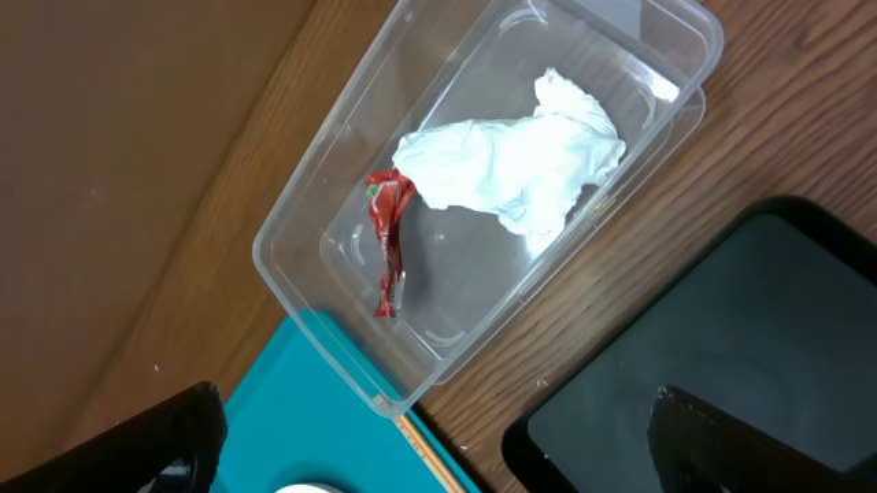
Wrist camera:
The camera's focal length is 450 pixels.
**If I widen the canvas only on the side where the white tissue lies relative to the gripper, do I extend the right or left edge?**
right

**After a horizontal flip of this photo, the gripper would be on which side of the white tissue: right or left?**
right

